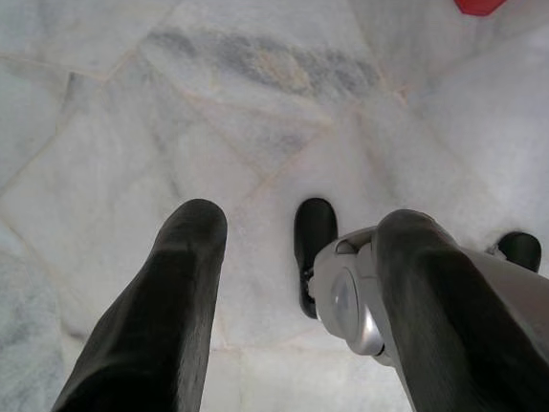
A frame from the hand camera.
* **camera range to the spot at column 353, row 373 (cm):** 65.6
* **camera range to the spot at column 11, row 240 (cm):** 68.4
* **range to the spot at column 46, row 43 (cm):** 66.7
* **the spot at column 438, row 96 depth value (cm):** 62.9
